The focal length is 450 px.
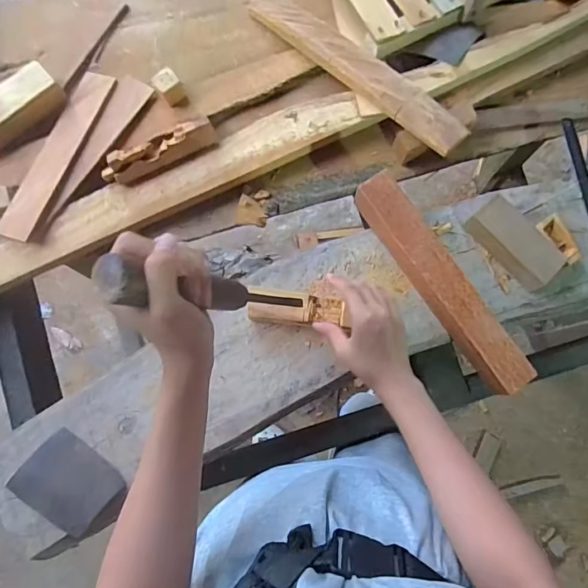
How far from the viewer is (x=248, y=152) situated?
62.4cm

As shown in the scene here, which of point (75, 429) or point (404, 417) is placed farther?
point (75, 429)

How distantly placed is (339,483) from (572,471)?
1125 mm

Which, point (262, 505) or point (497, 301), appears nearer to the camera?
point (262, 505)

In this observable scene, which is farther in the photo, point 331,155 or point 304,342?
point 331,155

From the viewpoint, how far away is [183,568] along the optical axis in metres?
0.327

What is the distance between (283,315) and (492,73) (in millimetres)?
473

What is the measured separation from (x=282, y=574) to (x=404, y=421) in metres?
0.172

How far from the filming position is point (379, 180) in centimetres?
51.8

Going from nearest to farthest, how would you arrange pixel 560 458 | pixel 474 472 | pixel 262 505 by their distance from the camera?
pixel 474 472, pixel 262 505, pixel 560 458

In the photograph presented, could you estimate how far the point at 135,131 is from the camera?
654 millimetres

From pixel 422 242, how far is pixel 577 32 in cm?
43.7

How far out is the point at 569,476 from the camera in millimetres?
1171

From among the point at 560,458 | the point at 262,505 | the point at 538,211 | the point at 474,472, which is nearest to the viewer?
the point at 474,472

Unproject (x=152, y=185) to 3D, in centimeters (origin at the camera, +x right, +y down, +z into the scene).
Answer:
(-18.3, -13.8, 62.2)

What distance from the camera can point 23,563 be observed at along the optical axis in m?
1.155

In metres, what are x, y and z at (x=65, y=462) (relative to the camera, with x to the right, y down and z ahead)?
(-0.251, 0.188, 0.494)

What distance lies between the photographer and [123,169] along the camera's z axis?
609mm

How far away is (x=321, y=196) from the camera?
0.643 meters

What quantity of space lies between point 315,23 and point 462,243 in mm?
377

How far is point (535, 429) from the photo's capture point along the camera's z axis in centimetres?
119.4

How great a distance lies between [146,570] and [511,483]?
3.920 ft

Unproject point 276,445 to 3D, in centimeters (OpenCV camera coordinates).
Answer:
(-2.3, 21.4, 60.7)
